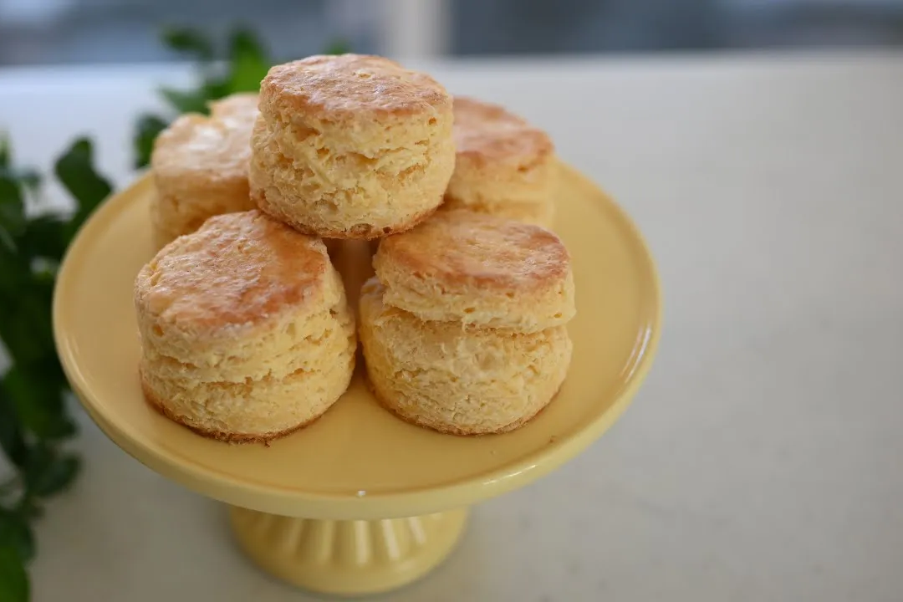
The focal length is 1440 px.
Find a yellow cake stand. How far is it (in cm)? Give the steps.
Position in the image: (359, 449)
Endpoints: (97, 419), (632, 393)
Size in pixels = √((632 − 97)² + (419 − 393)²) = 536 px
Physical size ≈ 16.5 cm
Depth = focal length × physical size ÷ size in pixels = 1440 × 16.5 ÷ 536 = 44.3 cm
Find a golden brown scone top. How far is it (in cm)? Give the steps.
Position in the image: (352, 87)
Endpoints: (262, 83), (448, 94)
Size in pixels = √((448 − 262)² + (94 − 83)²) = 186 px
Physical size ≈ 5.6 cm
Depth = focal length × physical size ÷ size in pixels = 1440 × 5.6 ÷ 186 = 43.4 cm
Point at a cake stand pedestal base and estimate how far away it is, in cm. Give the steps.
Position in the image: (348, 548)
Endpoints: (242, 548), (452, 548)
Size in pixels = 452 − 242 = 210 px
Physical size ≈ 7.3 cm
Depth = focal length × physical size ÷ size in pixels = 1440 × 7.3 ÷ 210 = 50.1 cm
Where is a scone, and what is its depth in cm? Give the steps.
Position in the image: (244, 328)
Endpoints: (203, 225), (284, 433)
Size in pixels = √((284 − 203)² + (433 − 225)²) = 223 px
Physical size ≈ 6.5 cm
Depth = focal length × physical size ÷ size in pixels = 1440 × 6.5 ÷ 223 = 42.0 cm
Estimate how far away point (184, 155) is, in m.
0.479
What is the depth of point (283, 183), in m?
0.434
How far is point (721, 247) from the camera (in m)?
0.672
